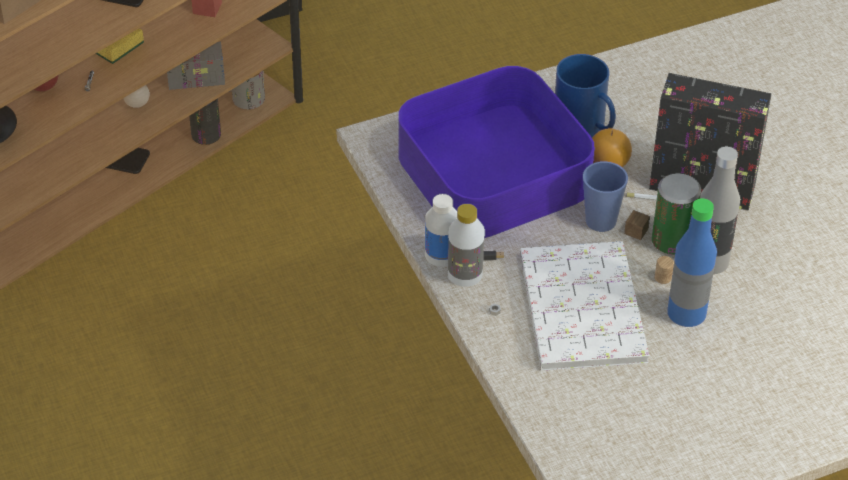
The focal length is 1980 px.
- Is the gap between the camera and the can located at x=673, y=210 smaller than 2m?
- no
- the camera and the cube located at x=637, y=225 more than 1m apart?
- yes
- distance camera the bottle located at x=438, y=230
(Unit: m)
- About 3.03m from the camera.
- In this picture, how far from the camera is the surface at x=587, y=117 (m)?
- It's roughly 3.25m from the lens.
